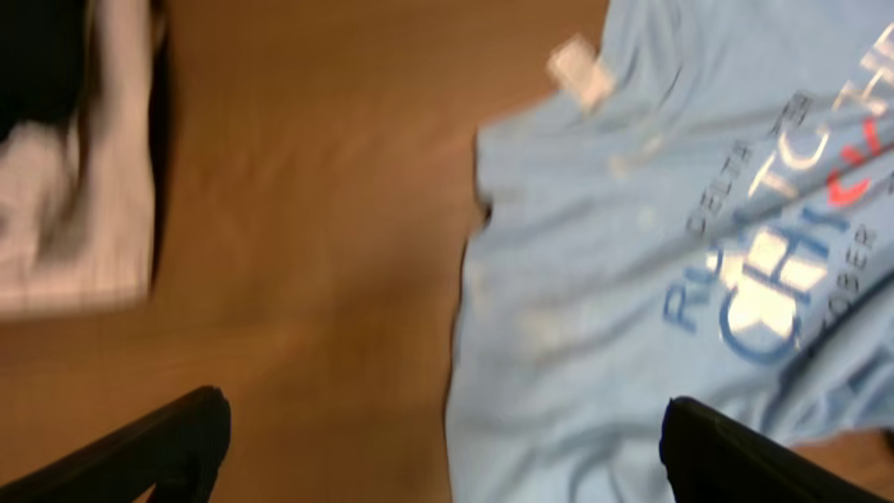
Operator: What lateral direction should the gripper take to retreat from the black garment at column 42, row 23?
Robot: right
Operator: To open up space between the gripper and the pale blue fabric at column 622, row 263, which way should the gripper move sideways?
Robot: left
Operator: With respect to the picture, does the black garment at column 42, row 23 head down or up to reach the pale blue fabric at column 622, row 263?
Robot: down
